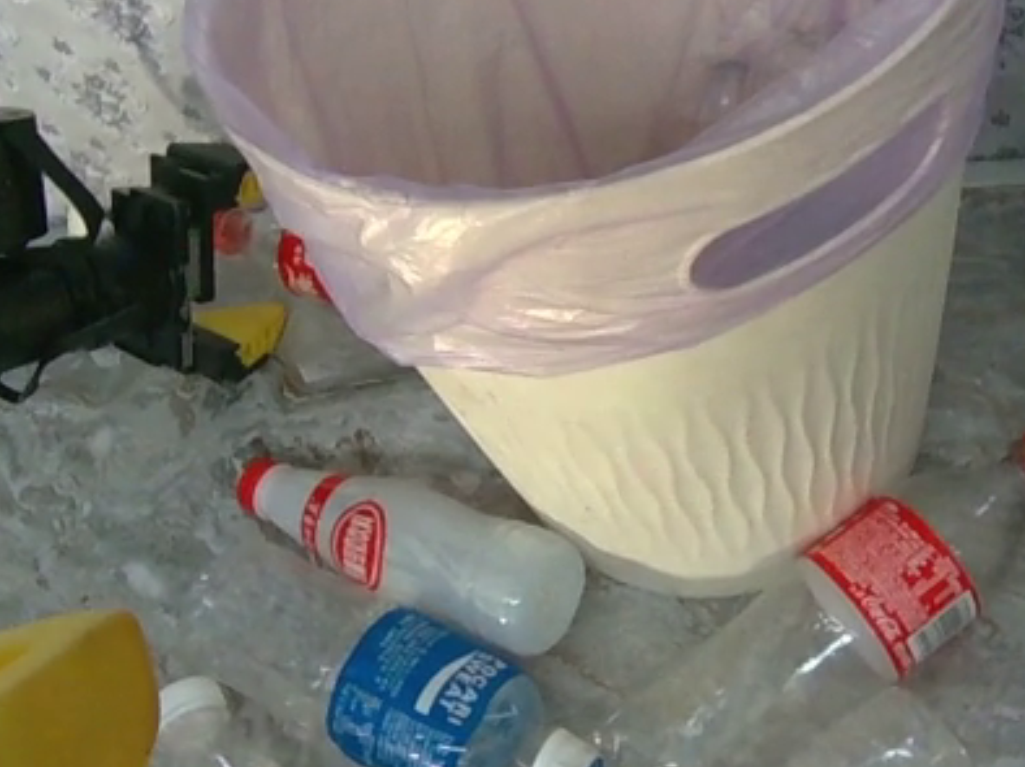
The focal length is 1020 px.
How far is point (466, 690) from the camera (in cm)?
41.8
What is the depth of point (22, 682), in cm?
7.6
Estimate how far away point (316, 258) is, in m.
0.295
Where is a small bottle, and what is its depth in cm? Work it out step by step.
Pixel: (492, 575)
Endpoints: (386, 596), (431, 491)
Span in pixels = sqrt((431 - 386)^2 + (596 - 491)^2) = 114 px
Physical span ≈ 5.2 cm
Depth = focal length * physical span / span in pixels = 1020 * 5.2 / 114 = 46.5 cm
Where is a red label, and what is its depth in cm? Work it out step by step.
Pixel: (885, 557)
Endpoints: (852, 518), (947, 641)
Span in pixels = sqrt((947 - 852)^2 + (641 - 518)^2) = 155 px
Physical span ≈ 6.1 cm
Depth = focal length * physical span / span in pixels = 1020 * 6.1 / 155 = 40.1 cm
